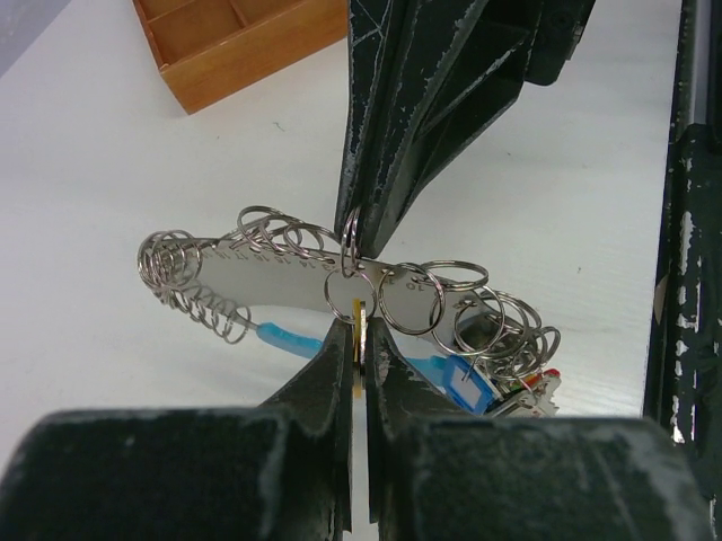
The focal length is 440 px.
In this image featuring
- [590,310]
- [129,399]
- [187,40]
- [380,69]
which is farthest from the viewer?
[187,40]

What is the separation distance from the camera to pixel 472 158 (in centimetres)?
33.7

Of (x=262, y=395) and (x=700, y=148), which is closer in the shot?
(x=262, y=395)

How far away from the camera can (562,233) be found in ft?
0.970

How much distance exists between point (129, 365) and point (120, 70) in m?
0.346

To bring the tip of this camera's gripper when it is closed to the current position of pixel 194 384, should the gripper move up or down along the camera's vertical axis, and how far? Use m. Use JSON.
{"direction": "down", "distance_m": 0.058}

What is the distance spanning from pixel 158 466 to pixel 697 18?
485mm

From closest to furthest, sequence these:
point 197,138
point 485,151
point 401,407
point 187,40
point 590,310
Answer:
point 401,407, point 590,310, point 485,151, point 197,138, point 187,40

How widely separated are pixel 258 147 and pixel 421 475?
0.387 metres

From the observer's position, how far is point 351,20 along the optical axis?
0.346 ft

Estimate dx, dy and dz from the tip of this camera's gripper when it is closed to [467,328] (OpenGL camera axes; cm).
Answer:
(3.5, 0.0, 0.4)

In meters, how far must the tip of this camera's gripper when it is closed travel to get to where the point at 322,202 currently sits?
0.210

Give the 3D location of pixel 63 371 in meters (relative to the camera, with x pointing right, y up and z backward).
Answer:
(-0.222, -0.074, -0.318)

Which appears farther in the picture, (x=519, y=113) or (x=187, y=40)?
(x=187, y=40)

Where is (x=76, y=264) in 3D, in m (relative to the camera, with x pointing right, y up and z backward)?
(-0.243, 0.004, -0.362)

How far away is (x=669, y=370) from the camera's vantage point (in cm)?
24.5

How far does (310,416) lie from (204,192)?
33.9 cm

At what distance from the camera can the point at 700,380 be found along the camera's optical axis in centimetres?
23.9

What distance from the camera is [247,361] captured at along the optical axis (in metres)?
0.295

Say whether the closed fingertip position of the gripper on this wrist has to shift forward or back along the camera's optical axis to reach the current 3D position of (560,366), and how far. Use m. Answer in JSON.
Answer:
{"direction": "forward", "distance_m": 0.108}

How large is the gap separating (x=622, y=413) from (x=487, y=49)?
0.212m

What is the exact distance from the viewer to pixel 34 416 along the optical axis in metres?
0.306

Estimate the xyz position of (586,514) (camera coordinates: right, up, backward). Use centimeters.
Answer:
(1.4, -1.6, -2.9)

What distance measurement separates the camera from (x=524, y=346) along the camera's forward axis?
0.152 metres

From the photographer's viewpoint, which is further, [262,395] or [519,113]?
[519,113]

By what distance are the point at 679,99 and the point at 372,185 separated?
32.9 cm

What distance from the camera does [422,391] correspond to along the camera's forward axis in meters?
0.085
